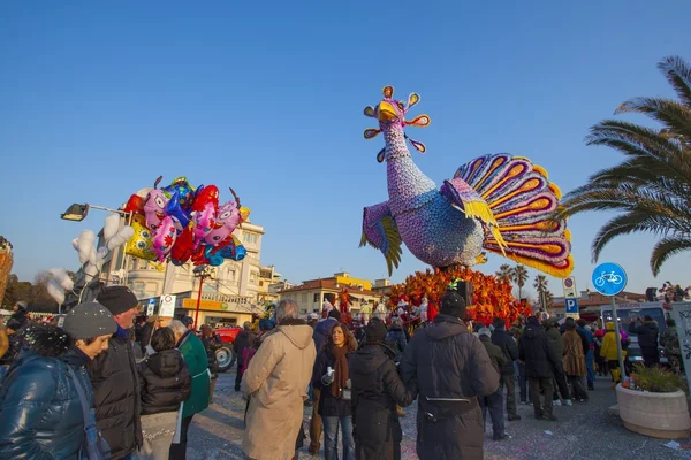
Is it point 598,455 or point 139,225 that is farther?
point 139,225

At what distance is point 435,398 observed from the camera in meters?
2.87

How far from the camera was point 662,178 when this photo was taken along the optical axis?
700 cm

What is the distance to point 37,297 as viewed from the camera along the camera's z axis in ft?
148

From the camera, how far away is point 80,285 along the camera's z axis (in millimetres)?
12062

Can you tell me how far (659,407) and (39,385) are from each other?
6.51 meters

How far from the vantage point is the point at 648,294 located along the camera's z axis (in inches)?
664

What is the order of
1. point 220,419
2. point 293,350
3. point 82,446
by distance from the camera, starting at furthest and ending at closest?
point 220,419 → point 293,350 → point 82,446

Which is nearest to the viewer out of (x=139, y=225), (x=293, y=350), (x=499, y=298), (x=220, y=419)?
(x=293, y=350)

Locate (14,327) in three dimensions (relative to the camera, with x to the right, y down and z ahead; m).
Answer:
(-5.46, 1.60, 6.53)

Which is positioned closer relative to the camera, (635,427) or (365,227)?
(635,427)

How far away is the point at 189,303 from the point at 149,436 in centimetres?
2938

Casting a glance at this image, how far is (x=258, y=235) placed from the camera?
149ft

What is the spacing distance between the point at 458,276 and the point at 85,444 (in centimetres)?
1056

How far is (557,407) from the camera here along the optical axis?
6957 millimetres

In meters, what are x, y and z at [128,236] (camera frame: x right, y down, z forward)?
(-7.08, 0.21, 12.92)

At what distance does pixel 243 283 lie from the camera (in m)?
39.6

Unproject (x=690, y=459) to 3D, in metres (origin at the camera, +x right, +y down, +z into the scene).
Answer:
(3.75, 2.50, 4.31)

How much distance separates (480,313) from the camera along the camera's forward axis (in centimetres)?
1104

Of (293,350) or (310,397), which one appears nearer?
(293,350)

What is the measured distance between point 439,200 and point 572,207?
4.13 m

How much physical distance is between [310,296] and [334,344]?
4314cm

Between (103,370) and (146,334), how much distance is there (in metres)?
7.22
